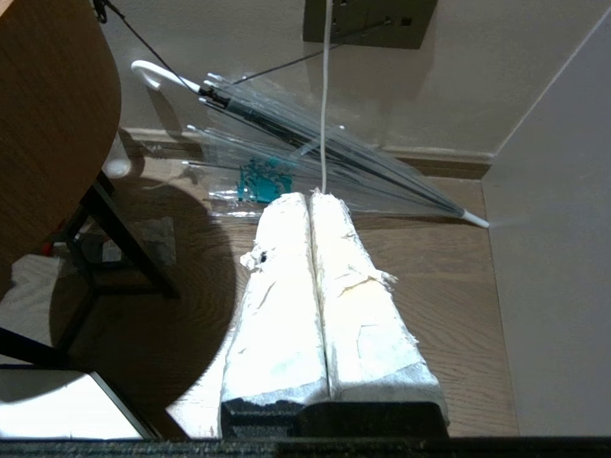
Taking depth into account, what's the distance between the spot at (534, 170) and the spot at (438, 278)? Measure in centimetres. Roughly is fine.
Answer: In the real scene, the spot at (534, 170) and the spot at (438, 278) are separated by 24 centimetres, point to point.
For this image, determine the depth of the spot at (379, 385). Measure in centimetres. Roughly is fine.
Answer: The photo places the spot at (379, 385) at a depth of 7 centimetres.
Which sits further from the lens, the spot at (534, 170) or the spot at (459, 224)?
Answer: Comparing how far the spot at (459, 224) and the spot at (534, 170) are from the camera, the farther is the spot at (459, 224).
What's the camera depth reading for the spot at (588, 242)? Measure in centimetres. Roughly is fine.
Answer: In camera coordinates, the spot at (588, 242) has a depth of 53 centimetres.
From where this photo was taken, how far away is the spot at (438, 278)? Measure in centimetres. Roughly is fine.
Answer: Relative to the camera, the spot at (438, 278) sits at a depth of 76 centimetres.
What distance is the spot at (505, 406) from the camera at? Measure in centimetres. Roughly is fine.
Answer: The depth of the spot at (505, 406) is 68 centimetres.
